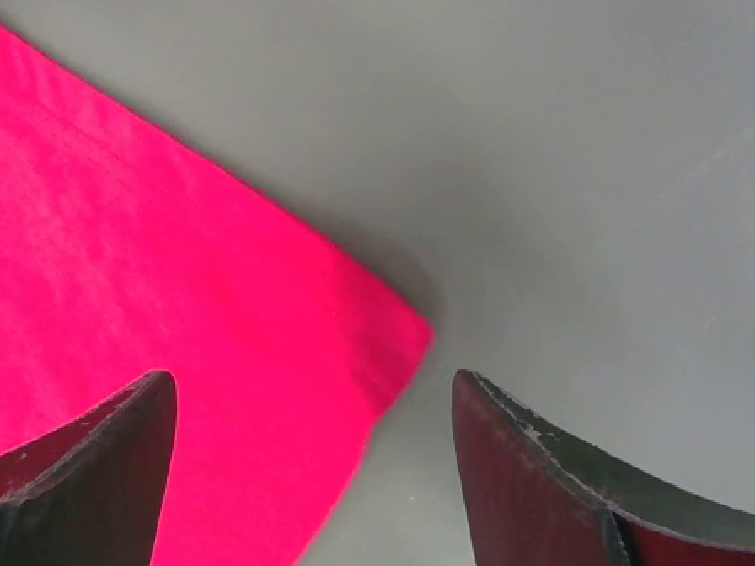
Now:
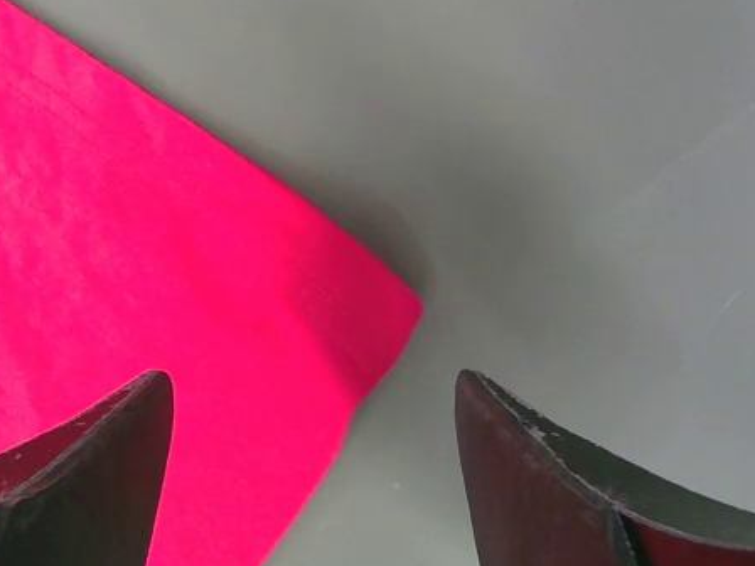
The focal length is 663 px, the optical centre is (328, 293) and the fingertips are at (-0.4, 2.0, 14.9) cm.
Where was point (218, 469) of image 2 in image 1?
[244, 486]
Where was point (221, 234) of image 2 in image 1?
[248, 269]
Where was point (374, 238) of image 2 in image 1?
[388, 271]
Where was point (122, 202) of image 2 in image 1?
[158, 242]
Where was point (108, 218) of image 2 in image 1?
[145, 256]
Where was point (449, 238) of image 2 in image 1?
[455, 270]
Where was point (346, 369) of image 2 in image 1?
[363, 390]
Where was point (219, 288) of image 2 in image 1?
[246, 318]
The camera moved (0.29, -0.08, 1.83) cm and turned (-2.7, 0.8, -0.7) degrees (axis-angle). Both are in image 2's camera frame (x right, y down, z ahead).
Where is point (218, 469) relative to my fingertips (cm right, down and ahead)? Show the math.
Match in image 1: (244, 486)
Lens distortion: small
Without the rotation = (244, 486) rotated by (2.7, -0.8, 0.7) degrees = (234, 452)
Disparity in y = 452 - 469 = -17 px
Pixels from centre = 452 - 293 = 159 px
Depth = (focal length × move down - pixels from centre × move ahead) / disparity = (663 × (-0.08) - 159 × 1.83) / (-17) = (-53.04 - 290.97) / (-17) = -344.01 / (-17) = 20.2 cm
Right of the camera = (x - centre x) × depth / focal length = (218 - 328) × 20.2 / 663 = -3.4 cm
Down from the camera = (y - centre y) × depth / focal length = (469 - 293) × 20.2 / 663 = 5.4 cm
From the fingertips = (right, down, depth) - fingertips = (-3.4, 5.4, 20.2) - (-0.4, 2.0, 14.9) = (-3.0, 3.4, 5.3) cm
Between the fingers? no
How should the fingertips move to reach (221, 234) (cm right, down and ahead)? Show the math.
Match in image 1: (248, 269)
Lens distortion: small
Without the rotation = (248, 269) rotated by (2.7, -0.8, 0.7) degrees = (239, 237)
Disparity in x = 239 - 221 = 18 px
Pixels from centre = 239 - 328 = -89 px
Depth = (focal length × move right - pixels from centre × move ahead) / disparity = (663 × 0.29 - (-89) × 1.83) / 18 = (192.27 - (-162.87)) / 18 = 355.14 / 18 = 19.7 cm
Right of the camera = (x - centre x) × depth / focal length = (221 - 328) × 19.7 / 663 = -3.2 cm
Down from the camera = (y - centre y) × depth / focal length = (234 - 293) × 19.7 / 663 = -1.8 cm
From the fingertips = (right, down, depth) - fingertips = (-3.2, -1.8, 19.7) - (-0.4, 2.0, 14.9) = (-2.8, -3.8, 4.8) cm
Between the fingers? no
